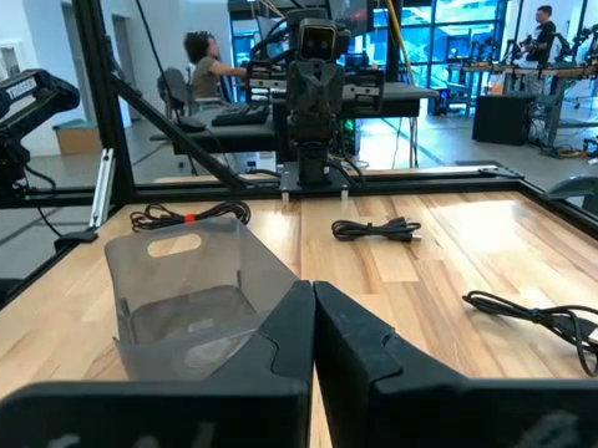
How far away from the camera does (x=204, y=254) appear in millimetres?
436

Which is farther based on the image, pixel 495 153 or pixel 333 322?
pixel 495 153

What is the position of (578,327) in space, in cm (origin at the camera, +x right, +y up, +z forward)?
(22.0, -8.2, 32.7)

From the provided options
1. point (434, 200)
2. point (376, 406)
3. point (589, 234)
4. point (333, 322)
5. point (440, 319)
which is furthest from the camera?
point (434, 200)

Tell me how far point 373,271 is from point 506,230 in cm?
23.2

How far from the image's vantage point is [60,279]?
1.590 ft

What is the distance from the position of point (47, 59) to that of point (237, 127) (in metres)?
4.413

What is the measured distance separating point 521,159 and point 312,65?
406.4 centimetres

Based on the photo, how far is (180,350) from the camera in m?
0.260

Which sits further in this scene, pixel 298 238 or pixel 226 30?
pixel 226 30

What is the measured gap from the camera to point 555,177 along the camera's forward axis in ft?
11.138

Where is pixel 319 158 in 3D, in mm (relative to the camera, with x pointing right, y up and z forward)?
(36, 117, 732)

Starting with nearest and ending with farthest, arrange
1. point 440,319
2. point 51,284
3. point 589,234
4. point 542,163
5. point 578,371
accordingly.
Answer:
point 578,371
point 440,319
point 51,284
point 589,234
point 542,163

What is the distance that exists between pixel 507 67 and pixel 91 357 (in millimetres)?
5053

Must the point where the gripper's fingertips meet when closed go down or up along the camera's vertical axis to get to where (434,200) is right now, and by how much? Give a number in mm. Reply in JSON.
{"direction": "up", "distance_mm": 59}

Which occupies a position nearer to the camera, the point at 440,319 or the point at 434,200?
the point at 440,319

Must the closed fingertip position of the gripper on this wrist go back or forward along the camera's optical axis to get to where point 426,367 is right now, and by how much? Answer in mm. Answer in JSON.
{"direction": "back", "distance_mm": 47}

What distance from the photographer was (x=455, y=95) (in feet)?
16.573

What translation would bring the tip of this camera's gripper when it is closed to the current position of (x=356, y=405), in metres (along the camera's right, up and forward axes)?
(0.005, -0.011, -0.041)

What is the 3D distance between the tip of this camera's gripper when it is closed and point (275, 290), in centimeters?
25.6

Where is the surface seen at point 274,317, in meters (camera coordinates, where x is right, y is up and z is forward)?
(-0.005, -0.019, 0.081)

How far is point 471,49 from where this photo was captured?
15.567 ft

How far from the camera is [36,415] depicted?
33mm

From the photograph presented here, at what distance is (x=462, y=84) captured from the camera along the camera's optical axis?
4958mm

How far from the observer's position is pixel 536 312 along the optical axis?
36.1 cm

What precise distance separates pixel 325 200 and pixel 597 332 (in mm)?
445

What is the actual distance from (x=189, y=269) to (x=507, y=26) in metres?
5.277
